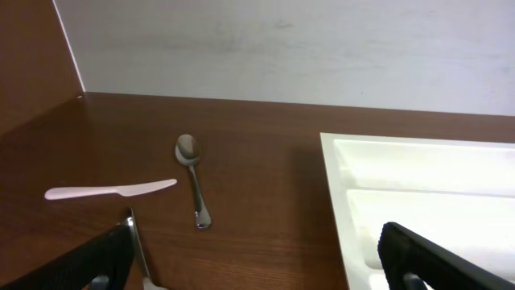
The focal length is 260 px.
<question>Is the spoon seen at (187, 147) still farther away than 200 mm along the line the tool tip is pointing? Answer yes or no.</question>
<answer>yes</answer>
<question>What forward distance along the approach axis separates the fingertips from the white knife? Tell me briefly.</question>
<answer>That'd be 228 mm.</answer>
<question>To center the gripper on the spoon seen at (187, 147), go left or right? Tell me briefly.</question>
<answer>Left.</answer>
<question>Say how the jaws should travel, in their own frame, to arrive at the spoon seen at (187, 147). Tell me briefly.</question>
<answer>It's 116 mm left, 117 mm down and 307 mm forward.</answer>
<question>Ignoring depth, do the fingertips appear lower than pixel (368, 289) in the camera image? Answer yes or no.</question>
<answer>No.</answer>
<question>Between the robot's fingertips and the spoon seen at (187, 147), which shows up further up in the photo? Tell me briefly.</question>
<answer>The spoon seen at (187, 147) is further up in the photo.</answer>
